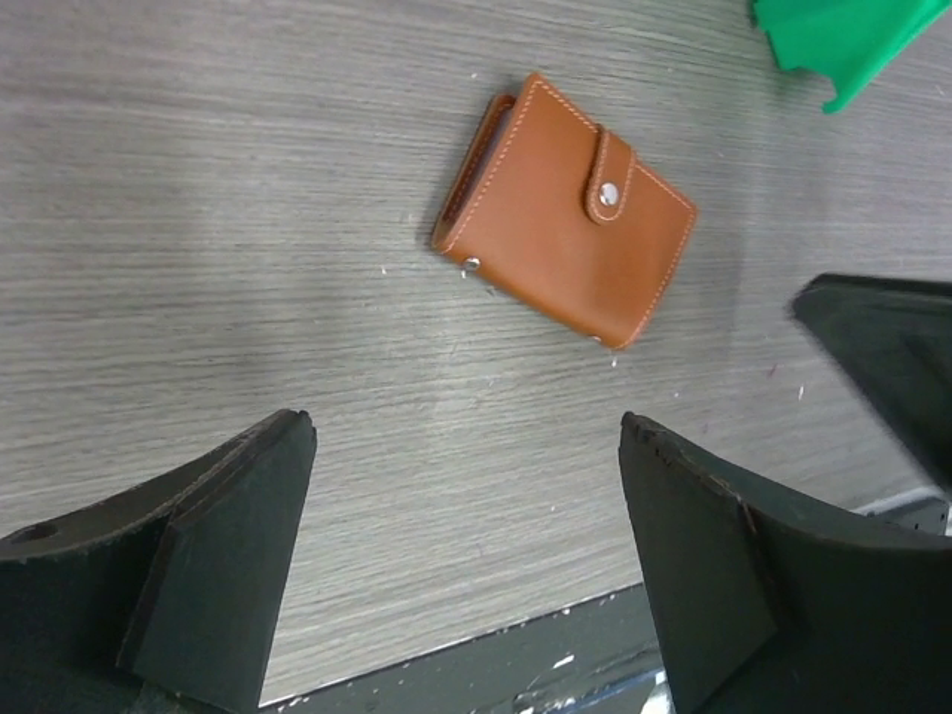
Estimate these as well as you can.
1. Advance the TCP 20 cm along its approach direction: would it remain short of the leather at (592, 264)?
No.
2. How much lateral travel brings the tool tip in line with the leather at (592, 264)?
5.4 cm right.
